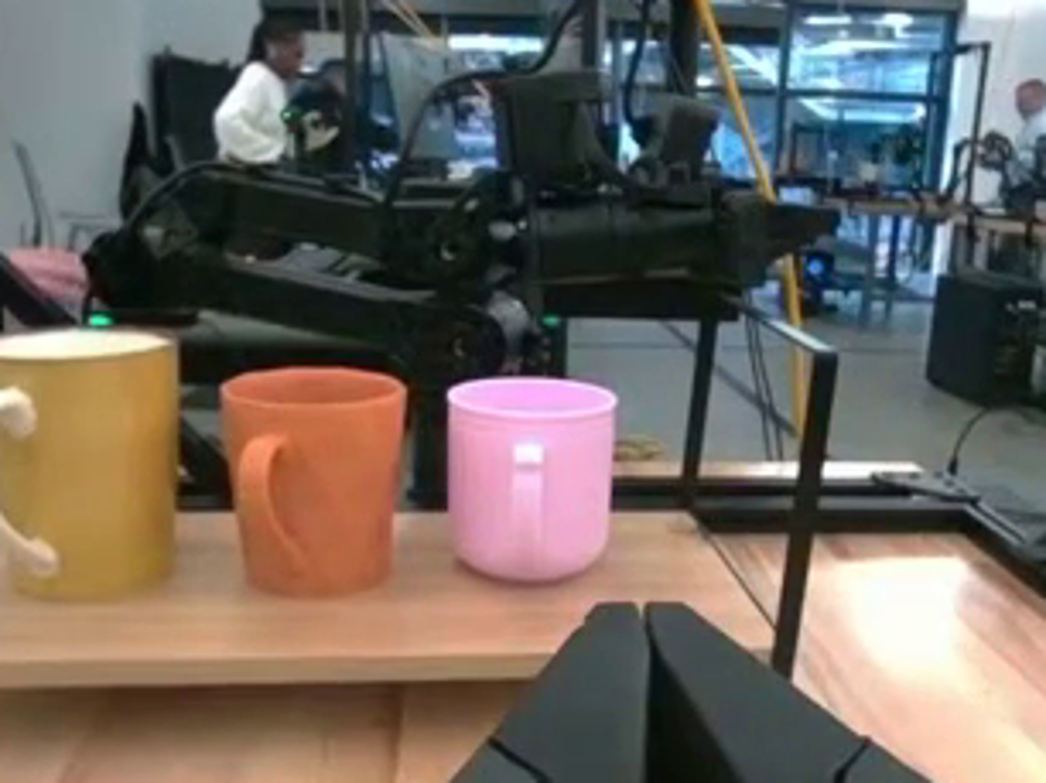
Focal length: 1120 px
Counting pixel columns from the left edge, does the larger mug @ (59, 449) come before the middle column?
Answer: yes
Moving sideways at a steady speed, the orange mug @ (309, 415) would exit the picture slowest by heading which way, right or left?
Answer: right
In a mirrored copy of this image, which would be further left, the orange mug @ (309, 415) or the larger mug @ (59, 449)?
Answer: the orange mug
